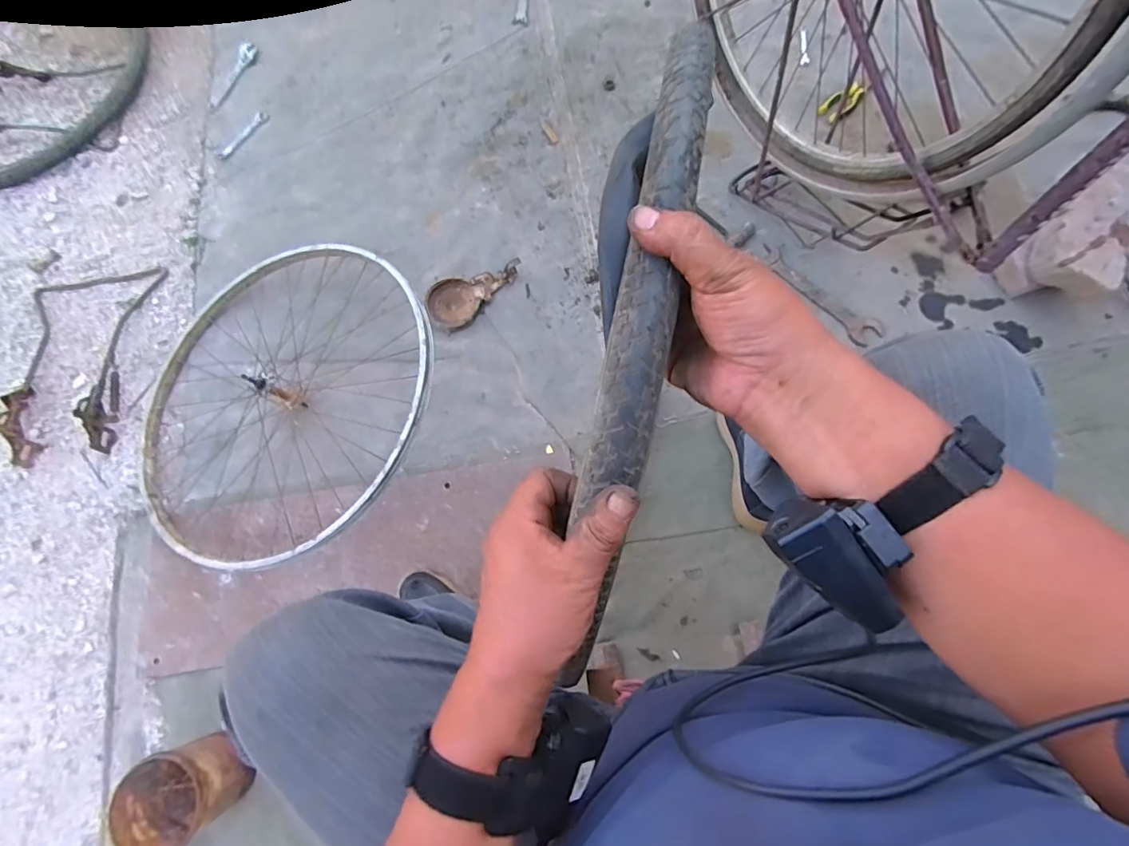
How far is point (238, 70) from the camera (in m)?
1.153
